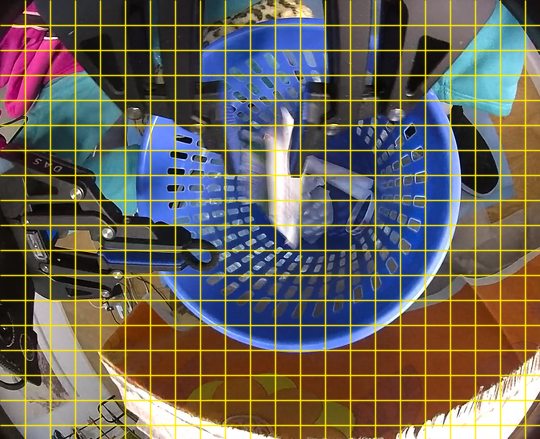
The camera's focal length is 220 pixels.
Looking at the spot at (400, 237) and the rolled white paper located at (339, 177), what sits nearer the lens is the spot at (400, 237).
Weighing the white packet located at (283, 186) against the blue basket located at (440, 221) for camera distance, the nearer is the blue basket.
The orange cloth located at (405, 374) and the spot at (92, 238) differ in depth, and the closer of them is the spot at (92, 238).
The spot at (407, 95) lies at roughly 0.055m from the camera.
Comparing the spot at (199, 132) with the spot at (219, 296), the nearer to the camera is the spot at (199, 132).
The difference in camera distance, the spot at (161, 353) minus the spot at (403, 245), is 0.120m.
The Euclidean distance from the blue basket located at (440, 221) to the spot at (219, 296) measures 0.182m.
